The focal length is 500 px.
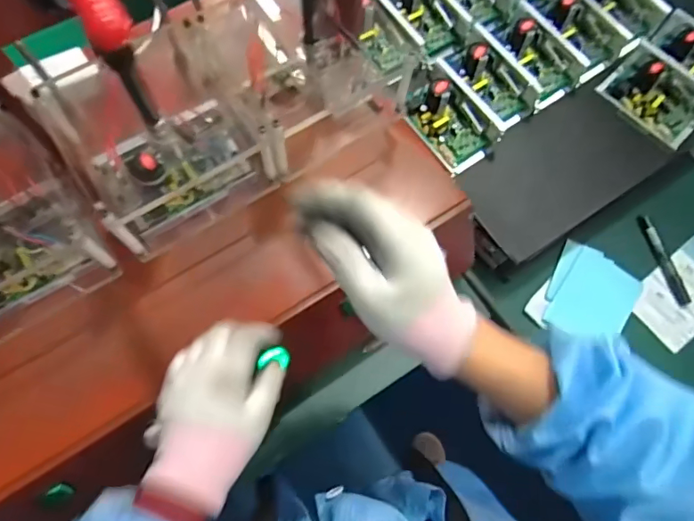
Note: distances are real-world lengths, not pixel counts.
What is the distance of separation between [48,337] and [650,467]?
47.9cm

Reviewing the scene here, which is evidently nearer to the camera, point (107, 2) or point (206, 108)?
point (107, 2)

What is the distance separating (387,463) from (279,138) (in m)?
0.980

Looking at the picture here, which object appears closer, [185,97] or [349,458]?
[185,97]

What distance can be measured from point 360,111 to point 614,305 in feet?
1.376

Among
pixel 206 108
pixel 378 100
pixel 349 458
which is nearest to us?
pixel 206 108

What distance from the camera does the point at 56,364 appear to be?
0.452 meters

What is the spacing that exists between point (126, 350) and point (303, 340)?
0.198 meters

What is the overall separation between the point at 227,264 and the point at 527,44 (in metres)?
0.477

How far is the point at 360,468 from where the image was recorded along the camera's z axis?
1189mm

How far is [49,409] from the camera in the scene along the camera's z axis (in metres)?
0.443

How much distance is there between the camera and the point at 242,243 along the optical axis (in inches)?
19.97

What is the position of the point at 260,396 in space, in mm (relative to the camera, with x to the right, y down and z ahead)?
(-70, 110, 409)

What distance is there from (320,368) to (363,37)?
0.426 meters

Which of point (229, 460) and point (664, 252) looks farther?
point (664, 252)

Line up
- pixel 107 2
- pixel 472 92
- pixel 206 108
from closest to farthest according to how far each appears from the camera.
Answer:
pixel 107 2 → pixel 206 108 → pixel 472 92

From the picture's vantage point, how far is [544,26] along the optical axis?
2.168ft

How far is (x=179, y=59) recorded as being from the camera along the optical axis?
50.8 centimetres

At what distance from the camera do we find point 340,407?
0.609 m

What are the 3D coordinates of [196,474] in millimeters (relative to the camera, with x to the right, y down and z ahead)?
(-111, 157, 370)

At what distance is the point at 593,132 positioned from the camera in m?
0.654

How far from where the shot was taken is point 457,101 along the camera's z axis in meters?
0.632

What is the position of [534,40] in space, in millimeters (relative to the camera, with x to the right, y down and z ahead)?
(249, -293, 673)
